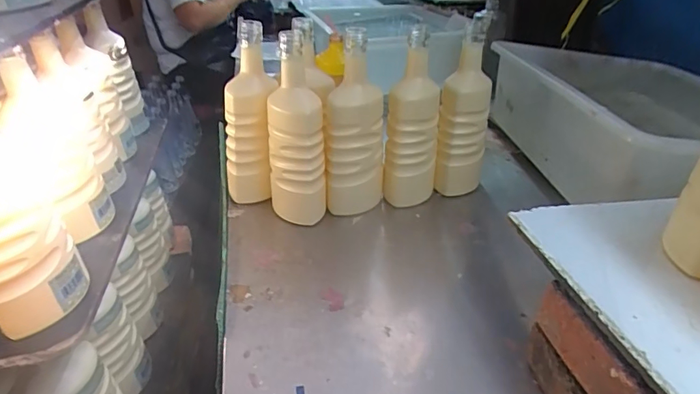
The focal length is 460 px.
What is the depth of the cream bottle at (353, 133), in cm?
64.3
